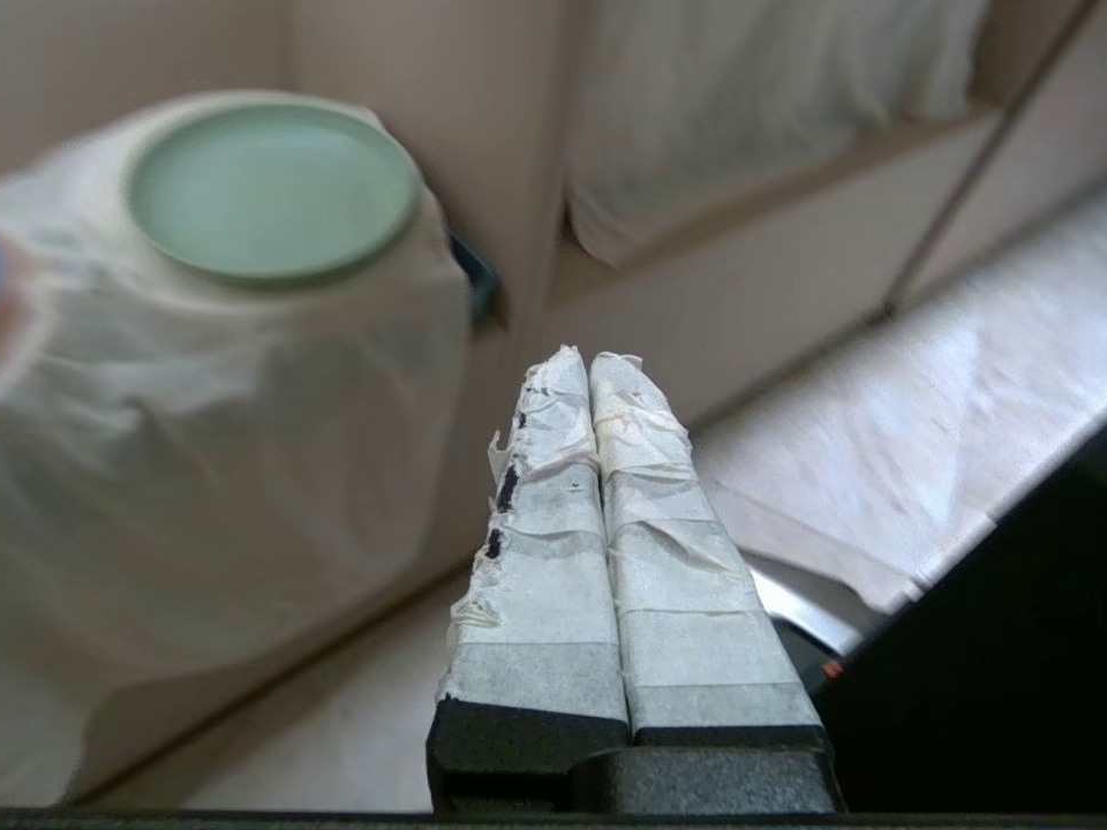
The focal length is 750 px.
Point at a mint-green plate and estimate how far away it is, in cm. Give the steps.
Location: (270, 191)
Endpoints: (137, 224), (410, 160)
Span in pixels = √((410 - 137)² + (224 - 160)²) = 280 px
Actual span ≈ 19.3 cm
Distance = focal length · actual span / span in pixels = 750 · 19.3 / 280 = 51.7 cm
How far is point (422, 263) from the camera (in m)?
0.53
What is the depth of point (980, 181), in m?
1.10
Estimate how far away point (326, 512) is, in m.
0.55
